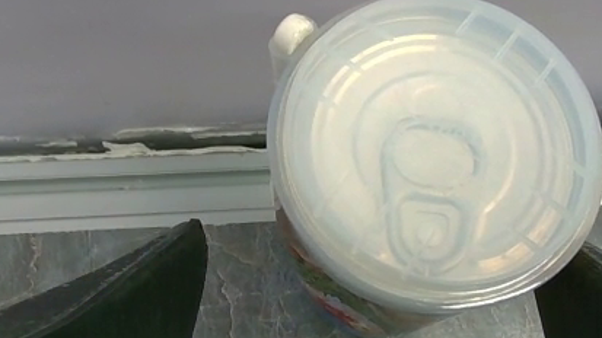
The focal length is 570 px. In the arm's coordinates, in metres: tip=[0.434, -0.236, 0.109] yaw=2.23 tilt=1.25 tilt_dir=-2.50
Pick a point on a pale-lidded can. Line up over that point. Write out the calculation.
Pale-lidded can: at (436, 139)
Where the gripper would land: (366, 242)
Error right in the picture ≈ 0.011 m
Error up in the picture ≈ 0.008 m
Picture right, in the arm's axes = (cos(yaw), sin(yaw)) = (cos(2.23), sin(2.23)) = (-0.612, 0.790)
Picture up, in the arm's axes = (-sin(yaw), cos(yaw)) = (-0.790, -0.612)
Move = error right × picture right + error up × picture up = 0.011 × (-0.612, 0.790) + 0.008 × (-0.790, -0.612) = (-0.013, 0.004) m
Target = tip + move = (0.434, -0.236) + (-0.013, 0.004) = (0.421, -0.232) m
Length of the move = √((-0.013)² + 0.004²) = 0.014 m
Lined up already (within 0.02 m)? 0.014 < 0.02, so yes
